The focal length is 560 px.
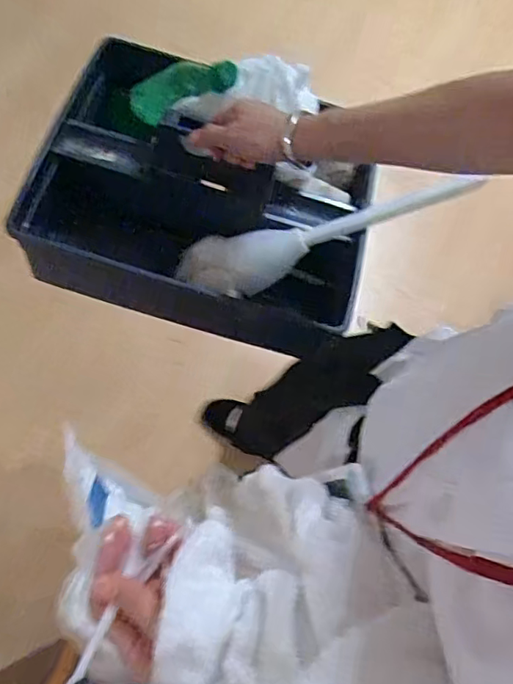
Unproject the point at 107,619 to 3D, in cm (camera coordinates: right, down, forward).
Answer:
(-9.3, 17.1, 34.7)

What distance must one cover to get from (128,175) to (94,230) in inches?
3.01

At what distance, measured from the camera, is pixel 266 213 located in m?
0.661

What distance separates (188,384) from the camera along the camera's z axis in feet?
4.448

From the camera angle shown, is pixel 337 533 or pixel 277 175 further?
pixel 277 175

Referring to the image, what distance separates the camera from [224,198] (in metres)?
0.653

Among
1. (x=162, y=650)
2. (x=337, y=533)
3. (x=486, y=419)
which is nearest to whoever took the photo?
(x=486, y=419)

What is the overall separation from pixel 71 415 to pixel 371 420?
103.5 cm

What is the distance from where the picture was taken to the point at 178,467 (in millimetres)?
1366

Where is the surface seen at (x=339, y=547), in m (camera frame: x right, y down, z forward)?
(0.050, 0.126, 0.356)

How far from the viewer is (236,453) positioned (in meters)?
1.363

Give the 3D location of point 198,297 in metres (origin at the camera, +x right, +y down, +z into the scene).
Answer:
(-0.063, -0.049, 0.602)

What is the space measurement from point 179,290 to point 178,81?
276 mm

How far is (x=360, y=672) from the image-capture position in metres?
0.251

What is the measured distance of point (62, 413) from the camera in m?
1.290

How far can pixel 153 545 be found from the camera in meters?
0.388

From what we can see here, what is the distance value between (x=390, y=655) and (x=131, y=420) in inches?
44.61

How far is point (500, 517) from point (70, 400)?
47.83 inches

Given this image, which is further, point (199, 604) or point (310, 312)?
point (310, 312)

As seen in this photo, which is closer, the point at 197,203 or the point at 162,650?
the point at 162,650

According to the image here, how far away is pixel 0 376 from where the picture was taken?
125.5 centimetres

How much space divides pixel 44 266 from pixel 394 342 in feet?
1.345

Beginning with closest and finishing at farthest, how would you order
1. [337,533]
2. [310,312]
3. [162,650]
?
[162,650] < [337,533] < [310,312]
